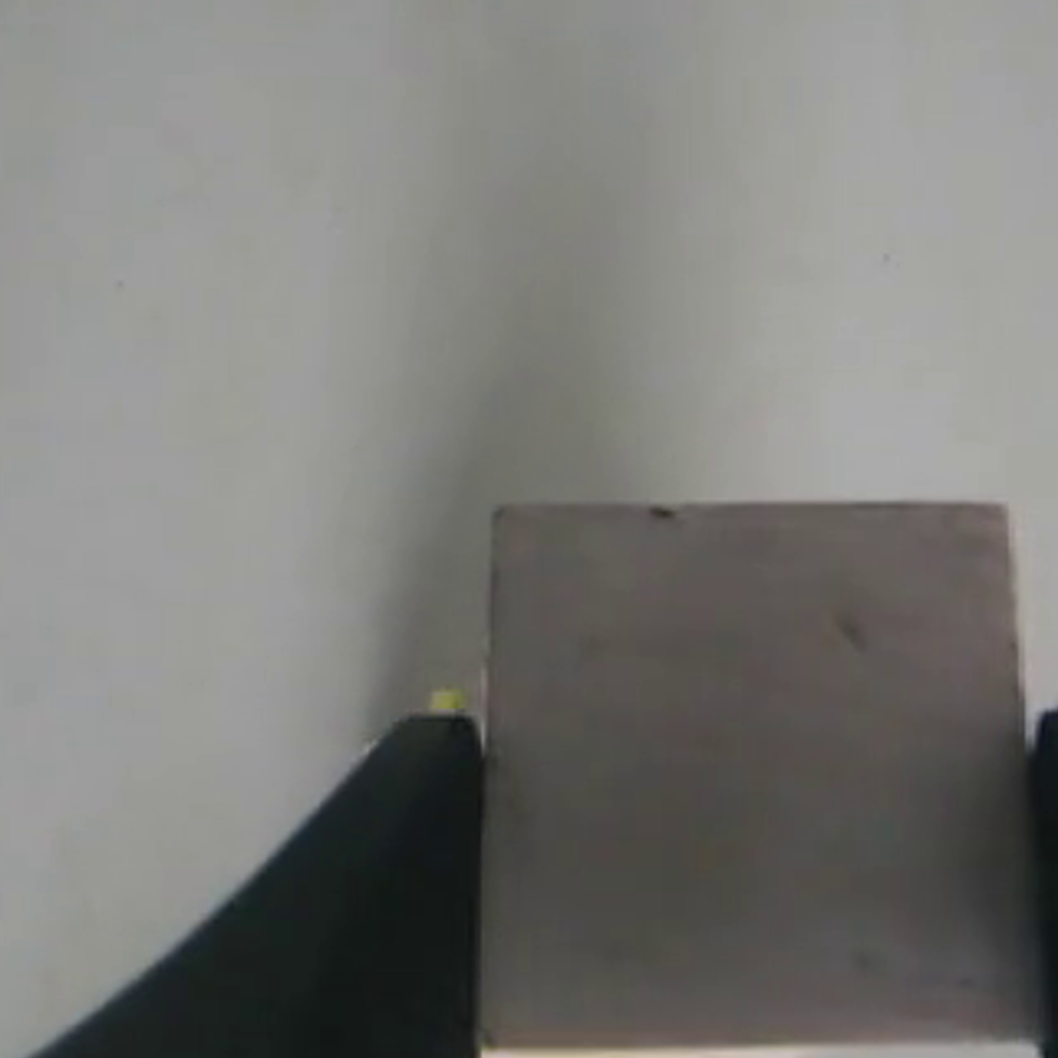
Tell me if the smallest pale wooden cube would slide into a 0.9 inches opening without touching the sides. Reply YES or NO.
NO

